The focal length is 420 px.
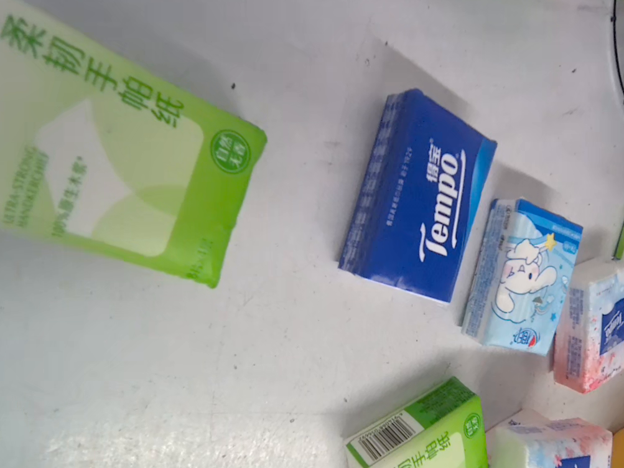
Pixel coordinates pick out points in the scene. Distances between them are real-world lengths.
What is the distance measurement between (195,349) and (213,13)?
0.376 feet

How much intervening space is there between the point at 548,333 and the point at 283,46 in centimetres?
19.2

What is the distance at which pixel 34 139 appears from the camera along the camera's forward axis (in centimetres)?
11.7

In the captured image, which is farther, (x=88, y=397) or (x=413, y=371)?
(x=413, y=371)

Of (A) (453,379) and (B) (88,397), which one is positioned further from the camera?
(A) (453,379)

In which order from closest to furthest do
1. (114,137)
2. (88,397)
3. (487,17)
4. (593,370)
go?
(114,137) < (88,397) < (487,17) < (593,370)

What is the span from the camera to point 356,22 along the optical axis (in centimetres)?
17.9

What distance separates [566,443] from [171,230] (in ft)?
0.735

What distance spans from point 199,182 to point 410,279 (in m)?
0.091

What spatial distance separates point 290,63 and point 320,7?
24 mm

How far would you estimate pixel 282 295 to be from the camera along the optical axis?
180mm

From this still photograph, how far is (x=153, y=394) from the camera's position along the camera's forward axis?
0.538 ft

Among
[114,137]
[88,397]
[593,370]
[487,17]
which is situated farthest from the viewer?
[593,370]

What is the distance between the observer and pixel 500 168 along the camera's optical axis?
224 millimetres

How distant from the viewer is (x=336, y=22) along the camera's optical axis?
176 mm

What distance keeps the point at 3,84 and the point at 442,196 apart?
14.2cm

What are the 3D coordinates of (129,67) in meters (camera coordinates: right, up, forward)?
(-0.048, 0.041, 0.125)

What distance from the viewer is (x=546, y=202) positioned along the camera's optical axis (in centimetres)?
24.4

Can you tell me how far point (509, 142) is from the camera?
0.736ft

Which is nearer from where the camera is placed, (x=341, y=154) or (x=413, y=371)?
(x=341, y=154)

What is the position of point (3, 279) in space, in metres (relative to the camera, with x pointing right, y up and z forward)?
(-0.094, -0.014, 0.142)

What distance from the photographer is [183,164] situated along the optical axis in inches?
5.18

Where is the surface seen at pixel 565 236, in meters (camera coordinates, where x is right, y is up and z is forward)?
(0.138, -0.001, 0.214)
